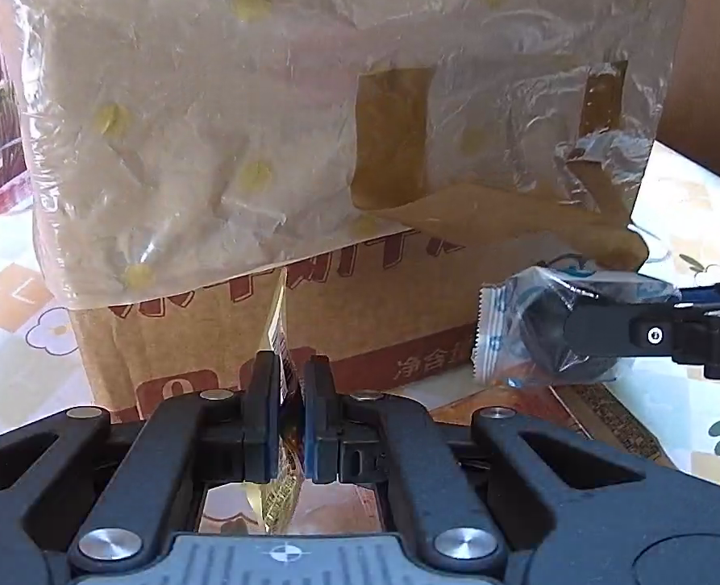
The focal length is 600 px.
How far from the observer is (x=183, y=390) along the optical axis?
0.812 ft

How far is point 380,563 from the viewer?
0.201 ft

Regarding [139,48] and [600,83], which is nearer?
[139,48]

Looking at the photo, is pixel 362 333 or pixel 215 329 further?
pixel 362 333

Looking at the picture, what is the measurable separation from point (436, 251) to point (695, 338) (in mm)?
121

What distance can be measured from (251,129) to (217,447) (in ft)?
0.38

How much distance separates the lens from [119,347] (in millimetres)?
219

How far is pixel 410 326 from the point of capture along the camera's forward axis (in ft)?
0.93

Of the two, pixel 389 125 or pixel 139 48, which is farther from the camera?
pixel 389 125

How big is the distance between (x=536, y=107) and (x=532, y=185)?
0.121 ft

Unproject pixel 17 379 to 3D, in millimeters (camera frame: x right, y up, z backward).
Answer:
(-185, -53, -291)

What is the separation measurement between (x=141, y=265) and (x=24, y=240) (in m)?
0.25

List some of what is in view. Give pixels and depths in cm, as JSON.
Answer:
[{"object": "cardboard box", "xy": [231, 338], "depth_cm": 24.0}]

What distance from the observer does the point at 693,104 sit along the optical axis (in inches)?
24.53

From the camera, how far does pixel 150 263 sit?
20.0cm

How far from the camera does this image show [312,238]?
22.1cm

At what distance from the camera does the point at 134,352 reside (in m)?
0.22

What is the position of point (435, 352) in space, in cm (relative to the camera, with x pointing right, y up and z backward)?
(3.9, -3.1, -30.6)
